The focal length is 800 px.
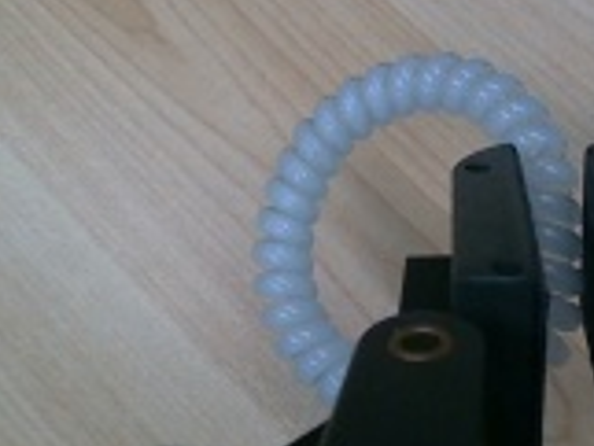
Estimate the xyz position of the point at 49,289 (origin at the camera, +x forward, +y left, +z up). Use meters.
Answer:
(0.183, 0.049, -0.013)

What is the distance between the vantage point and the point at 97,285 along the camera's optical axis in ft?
0.59

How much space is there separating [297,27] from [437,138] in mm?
39

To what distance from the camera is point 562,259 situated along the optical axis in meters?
0.10

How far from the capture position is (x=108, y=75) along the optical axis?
18.4 cm

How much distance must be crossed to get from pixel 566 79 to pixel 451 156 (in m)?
0.03

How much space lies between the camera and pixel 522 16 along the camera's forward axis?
15.6 centimetres

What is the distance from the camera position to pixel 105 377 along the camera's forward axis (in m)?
0.18

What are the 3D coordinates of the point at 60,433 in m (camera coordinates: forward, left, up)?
(0.178, 0.045, -0.041)

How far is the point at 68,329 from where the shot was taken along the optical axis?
7.10 inches

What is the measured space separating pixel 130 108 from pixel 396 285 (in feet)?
0.23

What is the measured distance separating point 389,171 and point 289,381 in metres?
0.04

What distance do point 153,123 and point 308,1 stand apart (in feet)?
0.14

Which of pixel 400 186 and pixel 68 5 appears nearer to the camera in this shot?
pixel 400 186

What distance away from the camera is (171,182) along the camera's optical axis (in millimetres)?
177

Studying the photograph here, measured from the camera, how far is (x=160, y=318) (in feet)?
0.57

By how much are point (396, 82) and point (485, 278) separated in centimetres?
5.6

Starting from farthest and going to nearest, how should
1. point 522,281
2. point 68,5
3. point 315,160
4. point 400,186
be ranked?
point 68,5 → point 400,186 → point 315,160 → point 522,281

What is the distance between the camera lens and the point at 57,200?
0.606ft

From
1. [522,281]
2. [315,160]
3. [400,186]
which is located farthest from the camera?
[400,186]

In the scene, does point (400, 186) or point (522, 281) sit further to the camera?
point (400, 186)

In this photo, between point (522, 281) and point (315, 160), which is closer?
point (522, 281)

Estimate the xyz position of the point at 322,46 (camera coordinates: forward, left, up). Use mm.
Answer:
(169, -6, 37)
